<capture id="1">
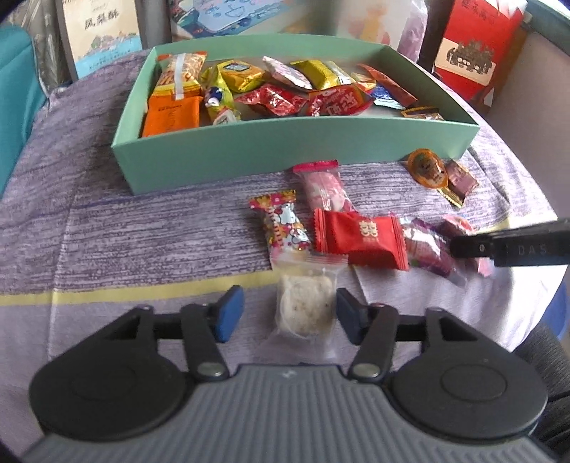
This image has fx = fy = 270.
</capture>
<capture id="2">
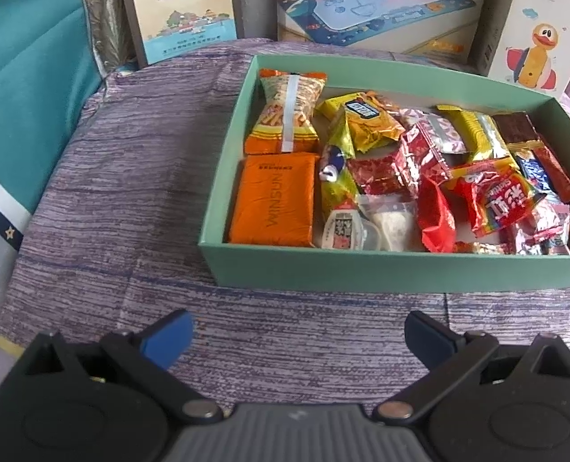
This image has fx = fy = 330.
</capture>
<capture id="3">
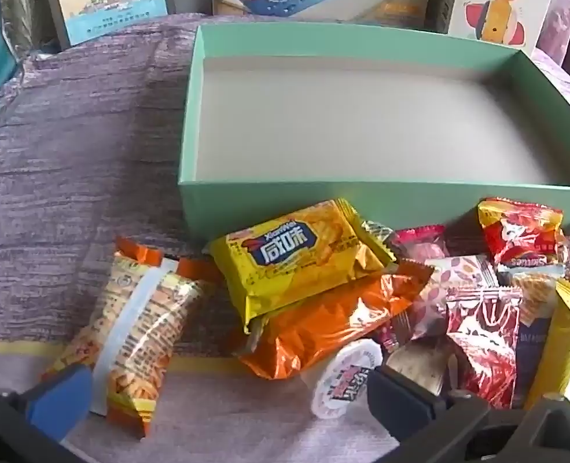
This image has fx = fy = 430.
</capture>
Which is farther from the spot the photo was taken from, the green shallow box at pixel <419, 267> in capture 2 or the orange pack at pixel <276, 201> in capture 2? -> The orange pack
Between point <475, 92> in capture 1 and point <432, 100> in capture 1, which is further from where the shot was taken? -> Point <475, 92> in capture 1
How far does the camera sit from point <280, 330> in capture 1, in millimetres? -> 140 millimetres
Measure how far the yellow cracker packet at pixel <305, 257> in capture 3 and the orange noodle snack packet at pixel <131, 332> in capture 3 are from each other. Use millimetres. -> 98 millimetres
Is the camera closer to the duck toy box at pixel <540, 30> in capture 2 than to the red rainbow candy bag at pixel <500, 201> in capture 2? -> No
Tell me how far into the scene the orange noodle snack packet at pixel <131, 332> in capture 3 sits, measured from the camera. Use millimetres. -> 203 millimetres
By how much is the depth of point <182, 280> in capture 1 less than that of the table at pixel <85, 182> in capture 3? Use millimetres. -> 157 millimetres
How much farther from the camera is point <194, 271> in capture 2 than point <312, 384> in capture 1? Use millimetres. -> 184 millimetres
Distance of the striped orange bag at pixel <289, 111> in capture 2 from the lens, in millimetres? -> 278 millimetres
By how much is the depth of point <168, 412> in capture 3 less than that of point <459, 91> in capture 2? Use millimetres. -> 104 millimetres
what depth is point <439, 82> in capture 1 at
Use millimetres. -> 455 millimetres
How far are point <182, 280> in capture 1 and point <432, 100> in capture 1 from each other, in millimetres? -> 375 millimetres
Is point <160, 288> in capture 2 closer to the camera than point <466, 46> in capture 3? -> Yes
